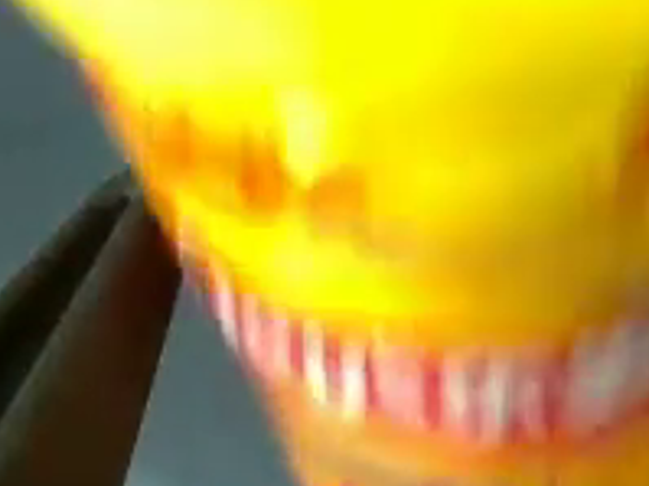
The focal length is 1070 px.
Prompt: Can you tell me whether point (249, 461) or point (14, 366) is closer to the camera?
Response: Point (14, 366)

Prompt: quick q: point (1, 76) farther from cam than point (122, 337)?
Response: Yes

Prompt: What's the as-the-crow-flies distance from point (249, 461) to point (122, 337)?
Response: 16.0 cm

Prompt: distance camera point (76, 458)
Response: 10.0 cm

Prompt: If you measured straight from point (76, 458) to point (1, 76) with a ruler, what would you get?
Response: 28.0 cm

